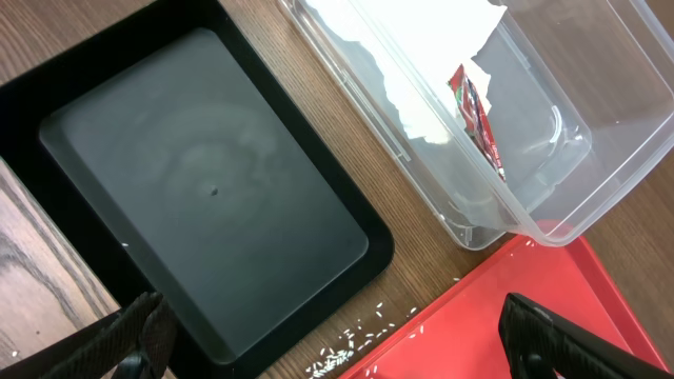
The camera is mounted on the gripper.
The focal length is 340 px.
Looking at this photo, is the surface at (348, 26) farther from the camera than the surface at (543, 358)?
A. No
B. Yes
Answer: B
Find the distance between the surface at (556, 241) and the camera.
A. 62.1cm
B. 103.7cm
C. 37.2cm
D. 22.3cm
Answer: D
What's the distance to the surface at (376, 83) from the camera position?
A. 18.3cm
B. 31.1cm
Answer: B
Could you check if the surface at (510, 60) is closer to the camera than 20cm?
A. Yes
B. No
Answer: B
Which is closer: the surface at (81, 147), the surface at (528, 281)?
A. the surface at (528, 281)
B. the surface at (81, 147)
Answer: B
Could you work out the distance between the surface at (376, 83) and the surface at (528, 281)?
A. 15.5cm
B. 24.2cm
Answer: B
